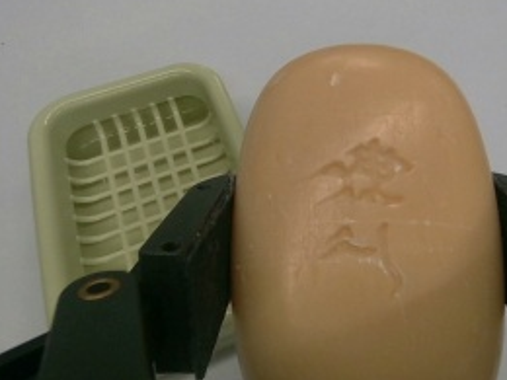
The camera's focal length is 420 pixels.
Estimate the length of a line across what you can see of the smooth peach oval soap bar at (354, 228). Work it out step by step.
Actual size ≈ 5.1 cm
Edges: (234, 228), (498, 228)
Size in the image = 498 − 234 = 264 px
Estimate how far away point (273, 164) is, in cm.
8.1
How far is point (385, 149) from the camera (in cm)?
7.9
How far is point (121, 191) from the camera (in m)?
0.18
